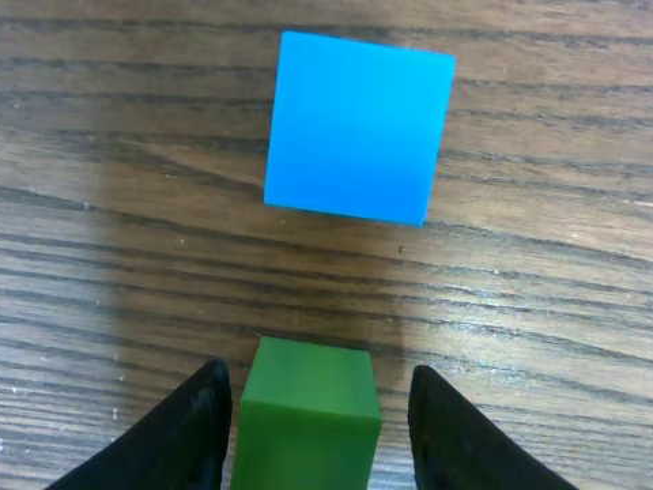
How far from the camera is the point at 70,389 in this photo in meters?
0.11

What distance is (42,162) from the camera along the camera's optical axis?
95mm

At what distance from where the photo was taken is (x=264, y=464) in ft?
0.21

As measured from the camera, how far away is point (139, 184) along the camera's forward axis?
0.10 metres

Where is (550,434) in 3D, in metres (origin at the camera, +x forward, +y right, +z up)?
(0.111, 0.056, -0.048)

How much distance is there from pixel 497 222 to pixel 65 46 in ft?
0.32

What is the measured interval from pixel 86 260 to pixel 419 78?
81mm

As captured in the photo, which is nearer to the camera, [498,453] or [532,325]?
[498,453]

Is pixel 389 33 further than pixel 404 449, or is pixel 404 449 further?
pixel 404 449

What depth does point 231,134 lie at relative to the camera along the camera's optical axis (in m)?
0.10

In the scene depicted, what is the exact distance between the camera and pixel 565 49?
0.09m

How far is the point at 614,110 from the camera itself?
0.310 ft

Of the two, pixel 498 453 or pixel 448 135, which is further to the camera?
pixel 448 135

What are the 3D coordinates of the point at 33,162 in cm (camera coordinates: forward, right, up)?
(9.5, -6.4, 1.8)

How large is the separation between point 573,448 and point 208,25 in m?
0.13

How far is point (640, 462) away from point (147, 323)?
0.419 ft

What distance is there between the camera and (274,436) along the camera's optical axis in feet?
0.23
